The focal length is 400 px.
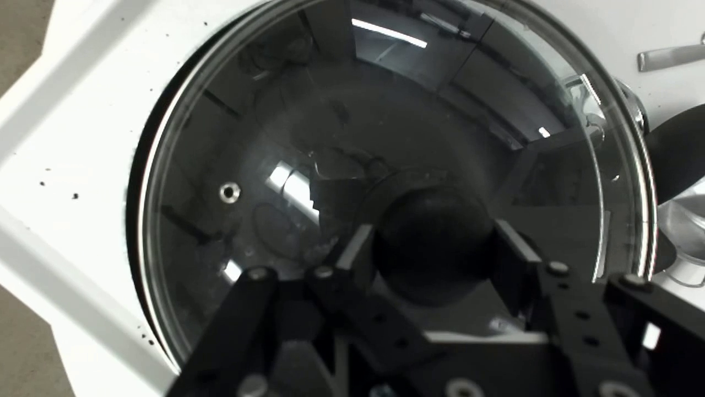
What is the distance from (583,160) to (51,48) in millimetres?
342

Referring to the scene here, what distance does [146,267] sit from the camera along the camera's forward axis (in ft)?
0.626

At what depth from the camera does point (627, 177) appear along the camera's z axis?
0.208m

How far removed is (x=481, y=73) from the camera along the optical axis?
8.39 inches

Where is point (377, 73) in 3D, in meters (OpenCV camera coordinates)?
(0.012, -0.067, 0.214)

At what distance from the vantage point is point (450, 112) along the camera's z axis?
8.47 inches

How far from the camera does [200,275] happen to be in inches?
7.91

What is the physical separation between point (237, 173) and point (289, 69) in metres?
0.060

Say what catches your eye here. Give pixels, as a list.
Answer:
- glass lid (374, 138)

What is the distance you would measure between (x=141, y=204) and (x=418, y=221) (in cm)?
12.9

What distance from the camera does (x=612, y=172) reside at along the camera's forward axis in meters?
0.210

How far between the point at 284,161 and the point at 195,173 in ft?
0.144

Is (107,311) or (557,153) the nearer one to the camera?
(557,153)

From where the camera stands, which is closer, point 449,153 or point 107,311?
point 449,153

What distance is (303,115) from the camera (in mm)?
210

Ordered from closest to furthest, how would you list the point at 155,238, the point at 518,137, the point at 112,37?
the point at 155,238
the point at 518,137
the point at 112,37

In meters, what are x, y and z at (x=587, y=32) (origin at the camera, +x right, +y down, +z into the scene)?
(0.185, -0.132, 0.321)

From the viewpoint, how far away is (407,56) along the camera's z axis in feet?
0.694
